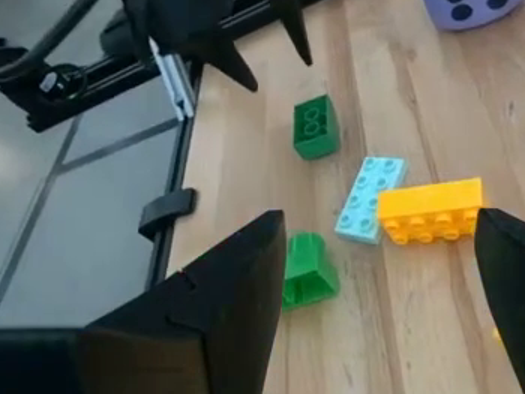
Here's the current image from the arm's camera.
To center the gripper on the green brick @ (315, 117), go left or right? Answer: Left
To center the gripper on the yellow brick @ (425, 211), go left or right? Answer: Right
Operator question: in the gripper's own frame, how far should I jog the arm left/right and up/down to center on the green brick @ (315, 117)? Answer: 2.4 centimeters to the left, then 6.2 centimeters down
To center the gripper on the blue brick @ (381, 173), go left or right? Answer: Right
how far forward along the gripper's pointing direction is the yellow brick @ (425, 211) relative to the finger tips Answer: 15.7 centimeters
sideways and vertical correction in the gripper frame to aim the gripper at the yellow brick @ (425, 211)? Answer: 4.4 centimeters to the right, then 8.1 centimeters down
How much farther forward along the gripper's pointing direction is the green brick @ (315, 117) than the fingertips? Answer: 28.1 centimeters
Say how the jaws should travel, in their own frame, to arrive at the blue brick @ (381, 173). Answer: 2.4 centimeters to the right, then 8.4 centimeters down, then 22.0 centimeters forward
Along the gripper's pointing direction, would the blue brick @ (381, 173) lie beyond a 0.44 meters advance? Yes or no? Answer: No
